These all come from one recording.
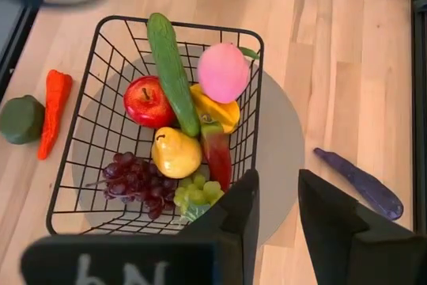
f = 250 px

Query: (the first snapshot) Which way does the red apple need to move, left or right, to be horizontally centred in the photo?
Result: right
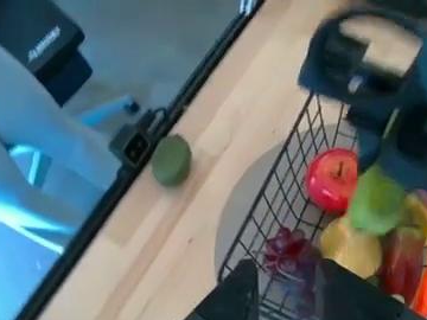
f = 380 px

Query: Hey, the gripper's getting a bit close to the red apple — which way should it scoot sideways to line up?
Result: right
